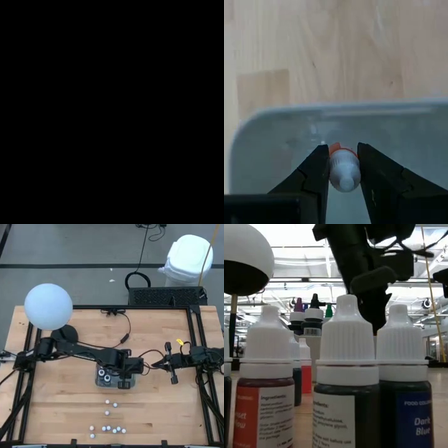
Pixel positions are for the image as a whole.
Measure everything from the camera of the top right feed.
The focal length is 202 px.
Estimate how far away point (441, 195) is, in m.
0.042
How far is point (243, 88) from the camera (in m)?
0.180
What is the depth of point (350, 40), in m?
0.165
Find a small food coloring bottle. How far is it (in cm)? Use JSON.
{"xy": [344, 173], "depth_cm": 8.5}
